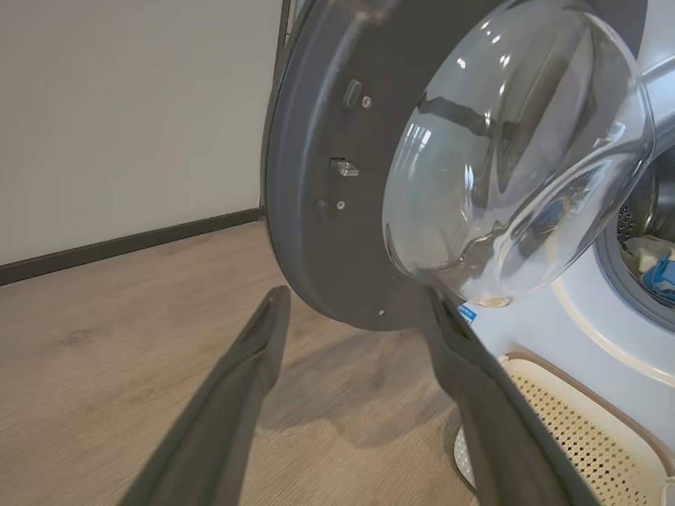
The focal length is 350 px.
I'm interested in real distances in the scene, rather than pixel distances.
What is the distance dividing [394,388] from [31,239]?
87.1 centimetres

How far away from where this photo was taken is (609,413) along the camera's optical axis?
1.786 ft

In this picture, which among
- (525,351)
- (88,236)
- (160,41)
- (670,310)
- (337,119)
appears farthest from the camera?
(88,236)

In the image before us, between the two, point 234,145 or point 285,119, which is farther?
point 234,145

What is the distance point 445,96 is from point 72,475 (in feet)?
2.176

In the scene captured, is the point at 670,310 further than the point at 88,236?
No

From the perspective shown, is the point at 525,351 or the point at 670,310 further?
the point at 525,351

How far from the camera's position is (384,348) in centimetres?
76.6

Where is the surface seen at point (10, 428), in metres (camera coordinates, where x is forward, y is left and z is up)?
(0.521, 0.494, -0.265)

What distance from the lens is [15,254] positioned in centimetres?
78.9

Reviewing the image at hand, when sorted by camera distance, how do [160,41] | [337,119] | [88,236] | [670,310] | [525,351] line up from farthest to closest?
[88,236]
[160,41]
[525,351]
[670,310]
[337,119]

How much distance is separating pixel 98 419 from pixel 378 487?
1.494 feet

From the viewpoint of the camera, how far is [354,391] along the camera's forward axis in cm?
67.0

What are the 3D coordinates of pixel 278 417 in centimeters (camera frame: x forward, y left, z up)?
(60.8, 10.2, -28.6)

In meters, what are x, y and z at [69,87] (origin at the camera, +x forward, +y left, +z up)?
(0.693, 0.542, 0.336)

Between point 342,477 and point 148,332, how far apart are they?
46.9 centimetres

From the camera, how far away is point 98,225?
0.859m

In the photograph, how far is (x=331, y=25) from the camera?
19.6 centimetres

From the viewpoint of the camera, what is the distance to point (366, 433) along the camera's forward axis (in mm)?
602

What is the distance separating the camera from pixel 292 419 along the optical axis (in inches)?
23.91

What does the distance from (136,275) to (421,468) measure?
2.443ft

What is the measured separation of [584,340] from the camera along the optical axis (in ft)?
1.809

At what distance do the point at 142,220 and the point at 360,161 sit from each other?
85.6cm
